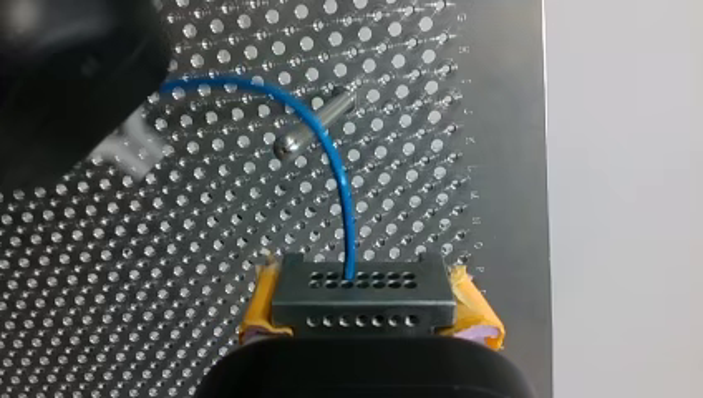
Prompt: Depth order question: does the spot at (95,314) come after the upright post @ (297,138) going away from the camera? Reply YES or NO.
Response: YES

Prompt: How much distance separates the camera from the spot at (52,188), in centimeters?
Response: about 40.5 centimeters

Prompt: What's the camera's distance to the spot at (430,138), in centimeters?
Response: about 34.9 centimeters

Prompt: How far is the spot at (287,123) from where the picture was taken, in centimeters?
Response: about 36.0 centimeters

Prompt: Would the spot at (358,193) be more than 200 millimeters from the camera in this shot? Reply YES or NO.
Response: YES

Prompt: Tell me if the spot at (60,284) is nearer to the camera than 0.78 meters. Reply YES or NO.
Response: YES

